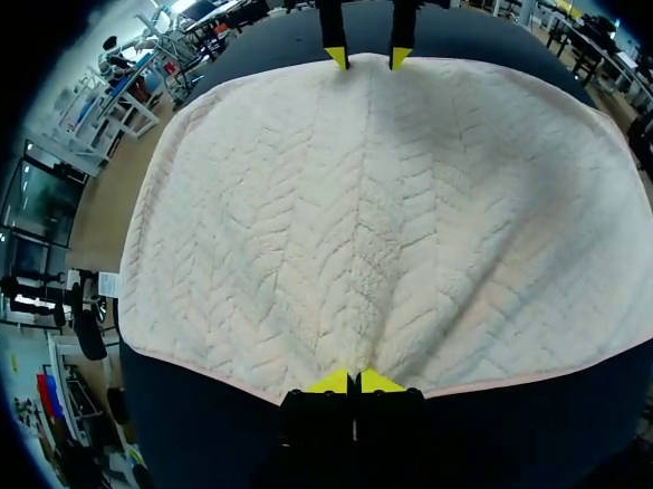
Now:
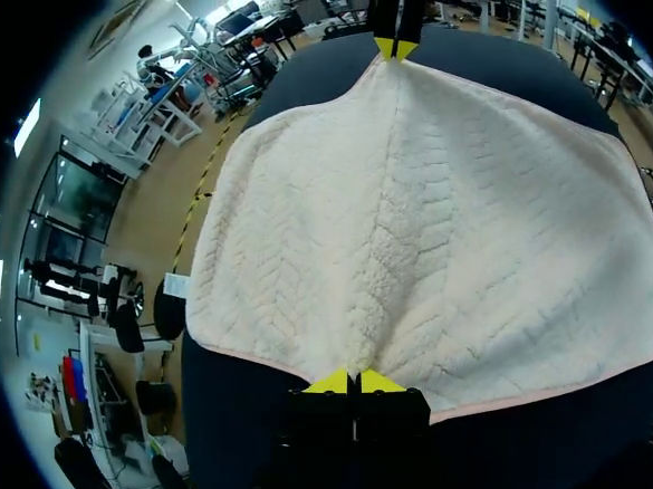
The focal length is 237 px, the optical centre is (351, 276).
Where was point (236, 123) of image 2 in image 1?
hidden
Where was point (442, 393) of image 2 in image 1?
hidden
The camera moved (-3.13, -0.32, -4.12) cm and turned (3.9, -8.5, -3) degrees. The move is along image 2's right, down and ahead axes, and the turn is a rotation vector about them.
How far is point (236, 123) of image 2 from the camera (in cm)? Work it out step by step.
Match in image 1: hidden, so can't triangulate
Depth ≈ 164.4 cm
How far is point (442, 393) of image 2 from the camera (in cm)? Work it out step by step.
Match in image 1: hidden, so can't triangulate
Depth ≈ 12.7 cm
